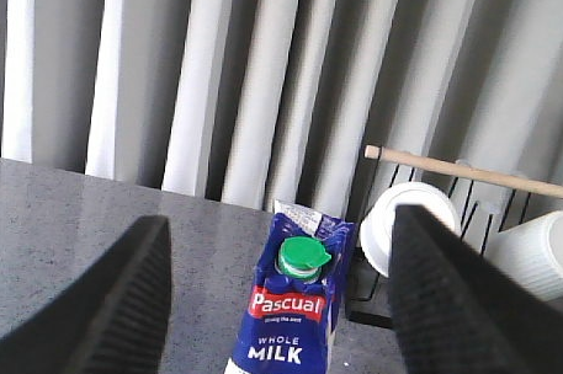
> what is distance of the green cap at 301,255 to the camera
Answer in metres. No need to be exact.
Depth: 0.41 metres.
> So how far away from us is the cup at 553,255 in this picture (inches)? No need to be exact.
I'd estimate 24 inches.
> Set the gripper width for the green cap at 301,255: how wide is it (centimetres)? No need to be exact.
Approximately 3 centimetres.
